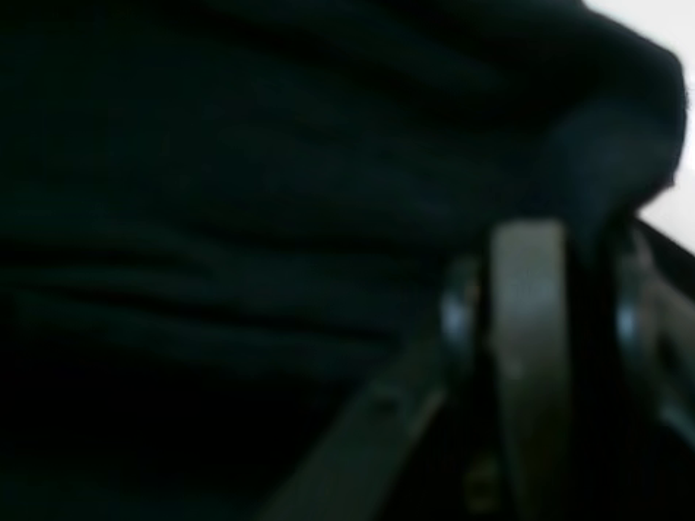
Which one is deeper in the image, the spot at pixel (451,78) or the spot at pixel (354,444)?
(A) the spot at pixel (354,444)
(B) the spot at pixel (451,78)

(B)

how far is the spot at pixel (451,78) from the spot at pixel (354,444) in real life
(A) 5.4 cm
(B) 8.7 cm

(B)

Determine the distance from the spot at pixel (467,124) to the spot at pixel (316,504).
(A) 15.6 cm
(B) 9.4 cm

(B)

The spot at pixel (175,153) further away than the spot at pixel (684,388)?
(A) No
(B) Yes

(B)

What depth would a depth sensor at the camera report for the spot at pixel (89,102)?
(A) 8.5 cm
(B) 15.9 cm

(B)

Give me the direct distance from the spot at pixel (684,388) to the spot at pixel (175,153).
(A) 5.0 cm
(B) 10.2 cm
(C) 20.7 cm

(B)

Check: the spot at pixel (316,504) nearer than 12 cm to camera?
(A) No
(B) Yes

(B)

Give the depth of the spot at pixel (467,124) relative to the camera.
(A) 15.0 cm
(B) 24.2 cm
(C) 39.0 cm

(A)

